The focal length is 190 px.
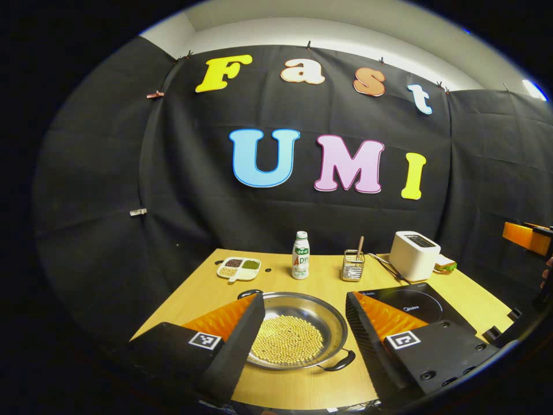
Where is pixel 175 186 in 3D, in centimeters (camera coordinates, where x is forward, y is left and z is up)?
(84.8, 52.3, 12.2)

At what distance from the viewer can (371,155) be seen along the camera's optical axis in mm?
822

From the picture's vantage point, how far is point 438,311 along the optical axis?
27.1 cm

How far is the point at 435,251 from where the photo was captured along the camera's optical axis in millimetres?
457

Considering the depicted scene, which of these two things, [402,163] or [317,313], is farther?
[402,163]

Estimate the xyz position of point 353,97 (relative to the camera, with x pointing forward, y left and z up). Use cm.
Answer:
(75.2, -38.2, 67.5)

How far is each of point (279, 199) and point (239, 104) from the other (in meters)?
0.595

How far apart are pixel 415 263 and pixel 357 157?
62.4 cm

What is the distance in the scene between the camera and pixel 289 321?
40.5cm

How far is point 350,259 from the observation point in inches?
25.58

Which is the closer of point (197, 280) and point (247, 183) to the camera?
point (197, 280)

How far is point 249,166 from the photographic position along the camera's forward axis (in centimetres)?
85.6

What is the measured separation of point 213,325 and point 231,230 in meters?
0.842

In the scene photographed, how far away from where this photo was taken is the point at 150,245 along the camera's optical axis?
792 millimetres

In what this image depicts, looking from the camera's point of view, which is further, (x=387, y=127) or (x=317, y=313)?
(x=387, y=127)

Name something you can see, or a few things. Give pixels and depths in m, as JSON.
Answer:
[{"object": "pot", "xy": [295, 328], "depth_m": 0.368}, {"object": "counter", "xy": [333, 276], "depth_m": 0.654}]

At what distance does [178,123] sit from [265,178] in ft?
2.013

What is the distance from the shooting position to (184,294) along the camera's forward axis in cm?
49.8
